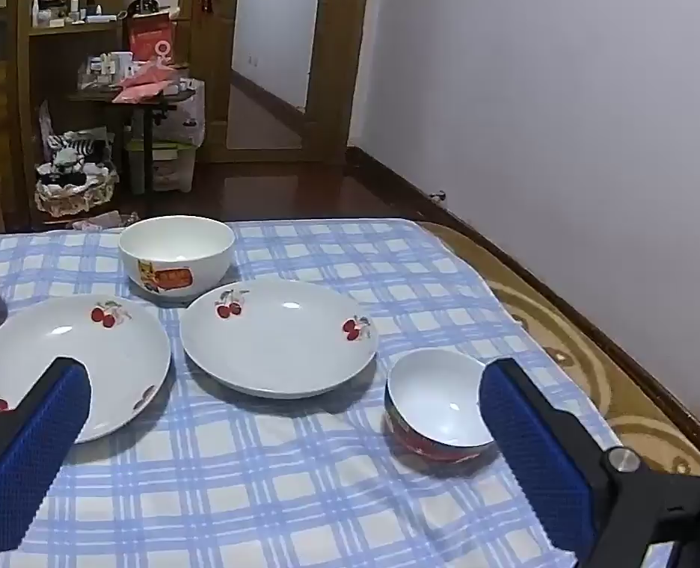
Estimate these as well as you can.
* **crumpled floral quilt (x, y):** not in the image
* **camera range to the small red bowl:** 39.5 cm
